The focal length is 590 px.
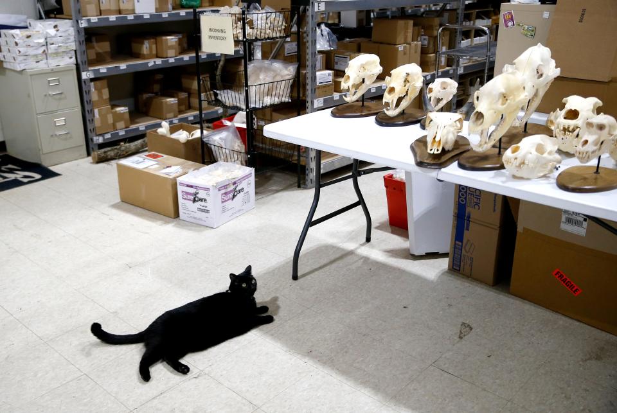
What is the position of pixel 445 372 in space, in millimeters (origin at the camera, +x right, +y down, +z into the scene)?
(549, 666, 2355)

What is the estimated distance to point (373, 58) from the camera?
2.90 metres

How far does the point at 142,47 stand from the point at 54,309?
3.03 meters

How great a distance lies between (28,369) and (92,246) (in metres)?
1.15

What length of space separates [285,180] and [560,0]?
2.37m

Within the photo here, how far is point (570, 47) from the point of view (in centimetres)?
275

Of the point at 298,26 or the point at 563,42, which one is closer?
the point at 563,42

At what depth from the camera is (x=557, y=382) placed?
90.4 inches

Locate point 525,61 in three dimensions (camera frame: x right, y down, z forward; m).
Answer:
(0.78, -0.52, 2.11)

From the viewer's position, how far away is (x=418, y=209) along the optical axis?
10.4 ft

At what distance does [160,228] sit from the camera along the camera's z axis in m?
3.67

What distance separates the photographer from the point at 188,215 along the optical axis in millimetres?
3746

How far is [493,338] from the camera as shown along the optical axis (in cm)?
258

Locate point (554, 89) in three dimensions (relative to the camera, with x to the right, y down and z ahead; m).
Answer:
(1.19, -0.57, 2.85)

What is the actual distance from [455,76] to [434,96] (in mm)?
2900

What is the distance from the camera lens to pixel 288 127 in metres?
2.78

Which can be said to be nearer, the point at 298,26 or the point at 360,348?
the point at 360,348

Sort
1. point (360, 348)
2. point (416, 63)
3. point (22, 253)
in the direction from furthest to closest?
1. point (416, 63)
2. point (22, 253)
3. point (360, 348)

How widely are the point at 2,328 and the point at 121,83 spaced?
348 cm

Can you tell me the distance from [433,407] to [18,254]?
2.47 meters

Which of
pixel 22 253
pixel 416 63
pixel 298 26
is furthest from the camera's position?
pixel 416 63

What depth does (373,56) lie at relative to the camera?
9.54ft

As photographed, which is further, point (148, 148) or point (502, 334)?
point (148, 148)
